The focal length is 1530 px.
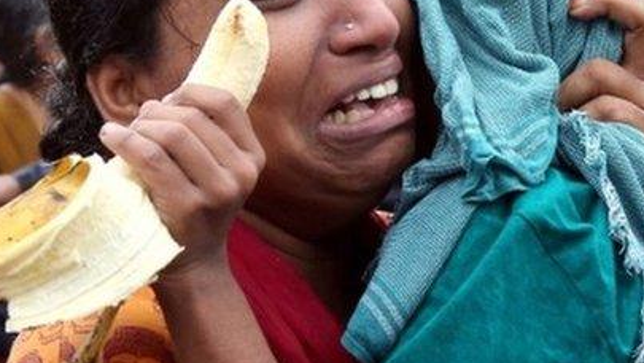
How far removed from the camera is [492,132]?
4.47 ft

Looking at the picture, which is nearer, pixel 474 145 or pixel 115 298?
pixel 115 298

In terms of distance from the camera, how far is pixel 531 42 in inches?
58.9

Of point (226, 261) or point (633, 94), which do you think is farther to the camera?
point (633, 94)

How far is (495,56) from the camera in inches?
56.9

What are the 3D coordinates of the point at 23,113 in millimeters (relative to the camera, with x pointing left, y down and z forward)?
(671, -152, 3434)

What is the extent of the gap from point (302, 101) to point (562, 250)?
270 millimetres

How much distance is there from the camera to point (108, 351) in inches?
50.4

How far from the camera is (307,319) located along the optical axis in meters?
1.38

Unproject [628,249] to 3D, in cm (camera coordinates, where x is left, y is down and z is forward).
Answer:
(-27, 6, 134)

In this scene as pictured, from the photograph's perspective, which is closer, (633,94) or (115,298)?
(115,298)

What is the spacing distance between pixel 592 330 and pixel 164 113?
1.40ft

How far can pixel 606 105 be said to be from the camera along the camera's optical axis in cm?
149

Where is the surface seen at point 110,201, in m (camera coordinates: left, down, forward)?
(0.15, 0.01, 1.12)

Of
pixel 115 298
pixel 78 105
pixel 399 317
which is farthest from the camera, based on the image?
pixel 78 105

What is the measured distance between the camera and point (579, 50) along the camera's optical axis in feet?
5.08

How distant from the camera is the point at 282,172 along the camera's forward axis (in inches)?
55.9

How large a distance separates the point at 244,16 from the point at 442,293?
1.00 feet

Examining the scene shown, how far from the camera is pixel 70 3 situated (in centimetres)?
149

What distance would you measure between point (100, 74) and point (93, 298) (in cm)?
45

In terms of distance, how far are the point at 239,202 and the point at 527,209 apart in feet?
0.91

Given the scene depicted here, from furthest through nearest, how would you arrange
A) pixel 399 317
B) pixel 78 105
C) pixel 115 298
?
pixel 78 105 → pixel 399 317 → pixel 115 298

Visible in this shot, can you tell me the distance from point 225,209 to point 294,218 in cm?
31
